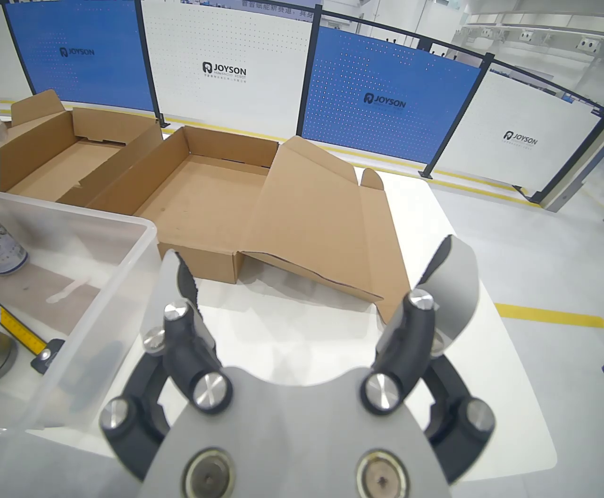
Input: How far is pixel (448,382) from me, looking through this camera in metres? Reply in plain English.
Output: I'd estimate 0.073 m.
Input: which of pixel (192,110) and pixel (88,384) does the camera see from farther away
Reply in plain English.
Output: The farther one is pixel (192,110).
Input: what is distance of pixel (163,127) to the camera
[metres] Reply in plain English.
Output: The camera is 2.302 m from pixel (163,127).
